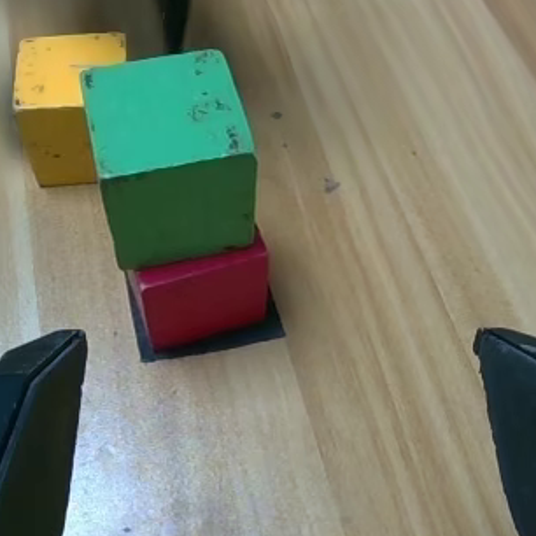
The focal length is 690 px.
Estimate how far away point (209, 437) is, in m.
0.212
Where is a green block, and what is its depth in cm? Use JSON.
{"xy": [170, 153], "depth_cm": 16.7}
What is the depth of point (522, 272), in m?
0.242
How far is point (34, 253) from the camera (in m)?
0.247
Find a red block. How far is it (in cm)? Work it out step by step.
Location: (202, 291)
Edge pixels: (143, 315), (268, 274)
Span in the image = √((268 - 143)² + (315 - 274)²) = 132 px
Physical span ≈ 3.9 cm
Distance from the camera = focal length × physical span / span in the image = 690 × 3.9 / 132 = 20.4 cm
